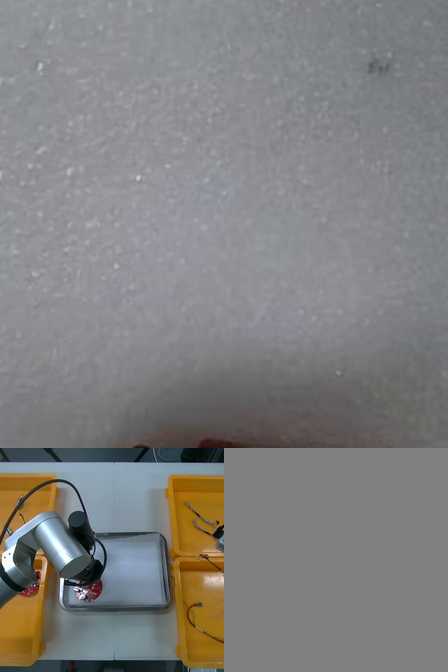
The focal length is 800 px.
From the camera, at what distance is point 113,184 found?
10.0 centimetres

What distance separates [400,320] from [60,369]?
0.156 ft

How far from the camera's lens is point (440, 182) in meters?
0.11

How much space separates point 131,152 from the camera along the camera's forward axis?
0.325ft

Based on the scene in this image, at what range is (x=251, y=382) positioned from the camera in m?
0.12

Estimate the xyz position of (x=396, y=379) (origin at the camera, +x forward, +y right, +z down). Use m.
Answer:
(0.118, 0.025, 0.023)

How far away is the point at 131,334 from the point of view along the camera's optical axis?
109mm

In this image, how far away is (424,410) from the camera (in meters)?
0.12

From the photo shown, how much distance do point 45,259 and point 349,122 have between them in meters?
0.04

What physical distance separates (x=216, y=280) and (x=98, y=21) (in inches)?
1.46

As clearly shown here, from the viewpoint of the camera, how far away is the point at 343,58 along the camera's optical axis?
97mm

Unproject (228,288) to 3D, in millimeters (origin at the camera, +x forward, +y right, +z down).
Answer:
(108, 1, 9)

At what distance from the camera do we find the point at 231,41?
95 mm

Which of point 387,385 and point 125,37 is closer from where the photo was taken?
point 125,37

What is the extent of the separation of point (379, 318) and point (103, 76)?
5.1 centimetres

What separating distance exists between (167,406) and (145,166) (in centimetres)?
3.6

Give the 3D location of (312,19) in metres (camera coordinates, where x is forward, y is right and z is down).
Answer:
(0.095, 0.011, -0.024)

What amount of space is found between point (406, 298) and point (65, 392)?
49 mm

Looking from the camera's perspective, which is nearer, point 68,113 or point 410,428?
point 68,113

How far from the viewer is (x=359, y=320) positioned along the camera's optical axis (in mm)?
113
